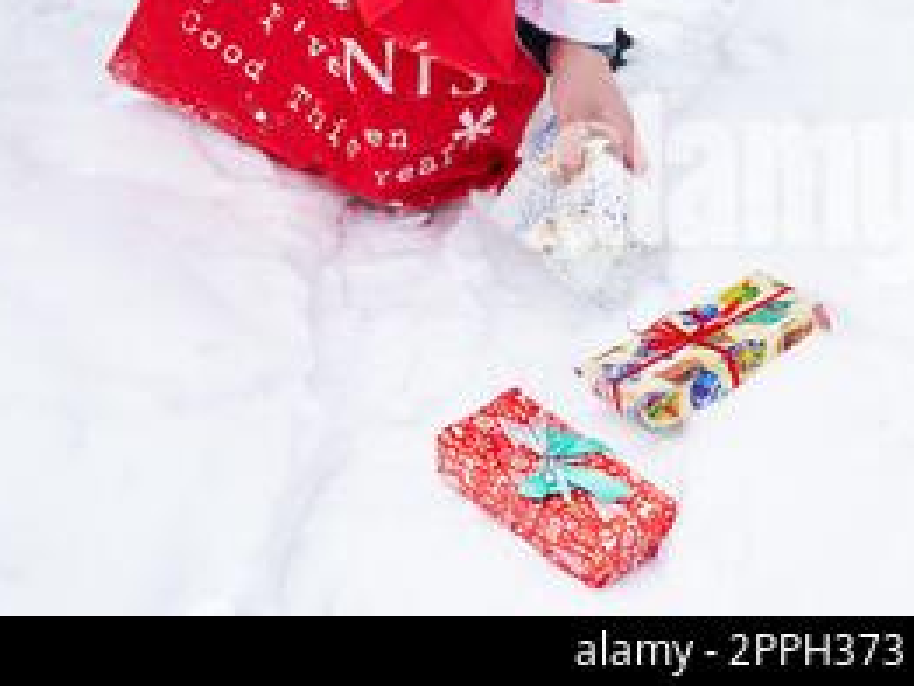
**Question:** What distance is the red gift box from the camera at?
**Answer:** 2.16 m

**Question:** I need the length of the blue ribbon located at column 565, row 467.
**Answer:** 0.12 m

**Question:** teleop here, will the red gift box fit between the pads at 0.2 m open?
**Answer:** yes

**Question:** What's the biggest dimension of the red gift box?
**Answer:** 0.21 m

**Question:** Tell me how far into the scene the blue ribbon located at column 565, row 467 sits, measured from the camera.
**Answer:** 2.18 m

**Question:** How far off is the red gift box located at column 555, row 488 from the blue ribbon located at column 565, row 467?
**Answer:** 0.03 m

